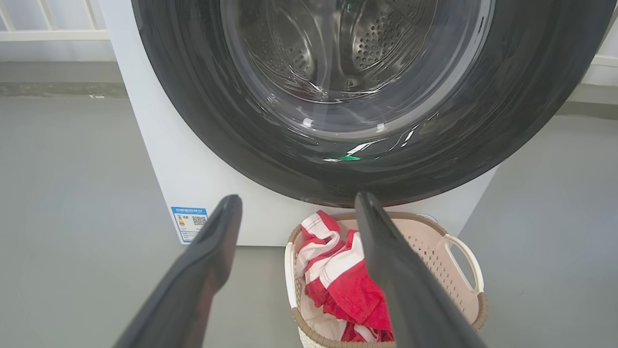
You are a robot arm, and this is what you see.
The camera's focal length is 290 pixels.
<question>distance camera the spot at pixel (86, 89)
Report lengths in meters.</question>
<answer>The depth is 1.042 meters.</answer>
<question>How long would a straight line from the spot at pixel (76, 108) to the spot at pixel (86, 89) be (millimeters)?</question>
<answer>84 millimeters</answer>
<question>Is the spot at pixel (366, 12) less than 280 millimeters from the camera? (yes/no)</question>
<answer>no</answer>
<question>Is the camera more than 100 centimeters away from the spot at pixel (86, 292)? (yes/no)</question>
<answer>no</answer>
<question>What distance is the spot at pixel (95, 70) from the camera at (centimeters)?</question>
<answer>It's 109.1 centimeters away.</answer>
